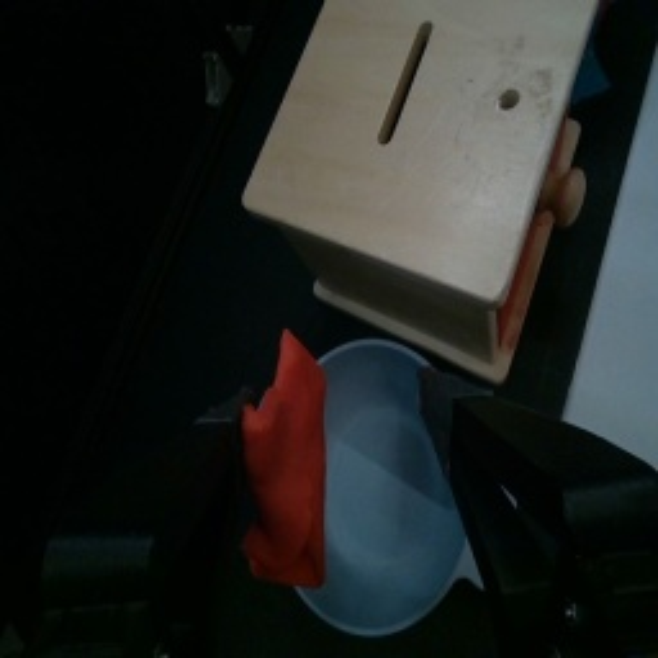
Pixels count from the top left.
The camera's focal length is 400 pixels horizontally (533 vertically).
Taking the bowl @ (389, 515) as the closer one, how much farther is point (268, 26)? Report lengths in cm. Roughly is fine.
21 centimetres

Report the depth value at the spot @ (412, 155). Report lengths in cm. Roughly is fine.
22 centimetres

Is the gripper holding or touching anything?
A piece of red, cloth-like material is at its left finger.

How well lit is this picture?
Dimly lit, with deep shadows

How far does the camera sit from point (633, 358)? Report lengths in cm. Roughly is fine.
25 centimetres

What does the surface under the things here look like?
A dark, nearly black surface

